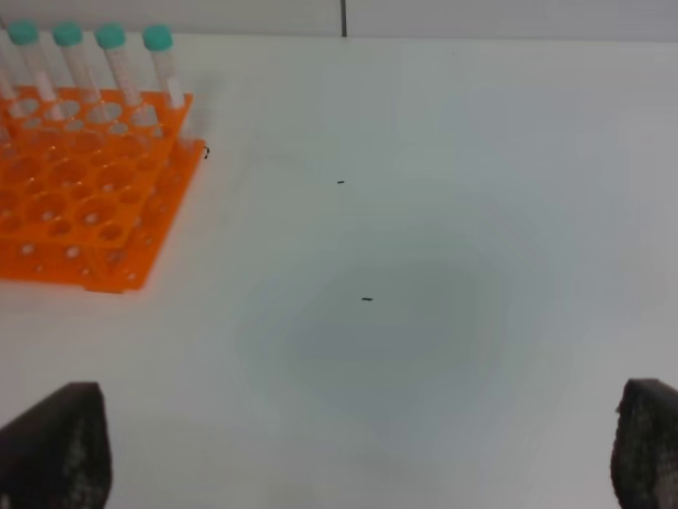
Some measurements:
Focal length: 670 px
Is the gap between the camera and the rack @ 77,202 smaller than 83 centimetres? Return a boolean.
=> True
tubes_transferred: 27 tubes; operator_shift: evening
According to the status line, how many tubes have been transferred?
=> 27 tubes have been transferred.
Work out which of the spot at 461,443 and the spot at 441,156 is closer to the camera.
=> The spot at 461,443.
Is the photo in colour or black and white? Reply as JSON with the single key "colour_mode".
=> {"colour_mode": "colour"}
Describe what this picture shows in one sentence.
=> An orange rack holding a few clear tubes with teal caps stands at the left of a mostly empty white surface, with dark gripper tips at the lower corners.
